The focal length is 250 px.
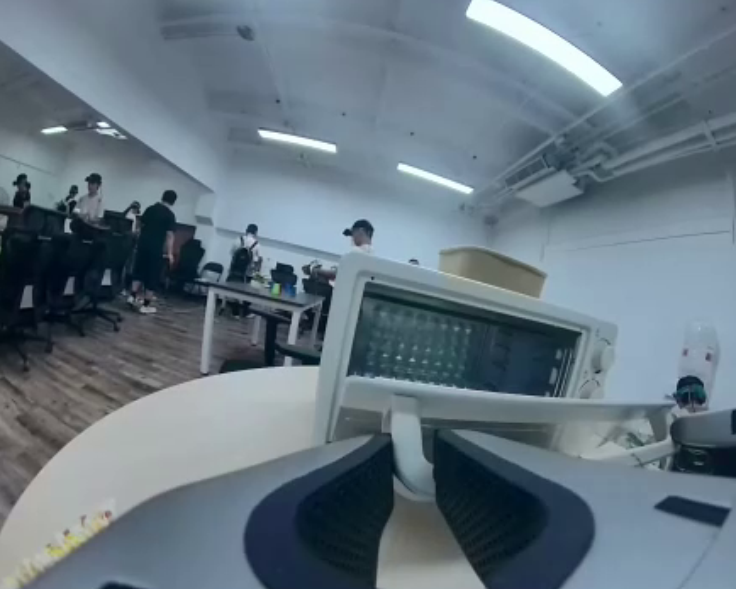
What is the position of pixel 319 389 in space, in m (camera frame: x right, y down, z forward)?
(-0.052, 0.097, 0.256)

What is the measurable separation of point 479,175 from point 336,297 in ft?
14.811

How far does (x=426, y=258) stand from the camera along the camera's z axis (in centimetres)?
467.5

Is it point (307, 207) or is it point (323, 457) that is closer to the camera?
point (323, 457)

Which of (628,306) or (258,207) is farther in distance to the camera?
(258,207)

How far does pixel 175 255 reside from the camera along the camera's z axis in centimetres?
420.1

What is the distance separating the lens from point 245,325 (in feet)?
12.155

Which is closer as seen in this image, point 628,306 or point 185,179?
point 628,306

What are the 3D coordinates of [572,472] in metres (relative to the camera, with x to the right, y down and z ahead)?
(0.060, 0.054, 0.052)

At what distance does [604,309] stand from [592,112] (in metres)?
1.967

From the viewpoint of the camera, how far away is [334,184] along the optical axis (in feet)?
14.716

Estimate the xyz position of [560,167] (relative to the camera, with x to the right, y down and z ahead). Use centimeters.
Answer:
(220.8, -156.0, 235.6)

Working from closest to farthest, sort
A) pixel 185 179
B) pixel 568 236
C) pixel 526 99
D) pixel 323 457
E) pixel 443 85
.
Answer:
pixel 323 457 → pixel 526 99 → pixel 443 85 → pixel 568 236 → pixel 185 179

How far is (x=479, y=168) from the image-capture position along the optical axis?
3732 millimetres

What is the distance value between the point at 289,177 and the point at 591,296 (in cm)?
496.3

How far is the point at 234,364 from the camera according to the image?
121.1 centimetres

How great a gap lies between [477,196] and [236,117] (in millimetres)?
4242

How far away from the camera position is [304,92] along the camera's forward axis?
9.999ft

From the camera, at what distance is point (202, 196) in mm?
4337

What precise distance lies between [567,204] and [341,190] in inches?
144.93

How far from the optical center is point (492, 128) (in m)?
2.736

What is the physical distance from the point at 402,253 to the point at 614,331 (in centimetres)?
444.3

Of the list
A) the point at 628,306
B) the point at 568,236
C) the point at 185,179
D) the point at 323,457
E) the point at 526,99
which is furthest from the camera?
the point at 185,179
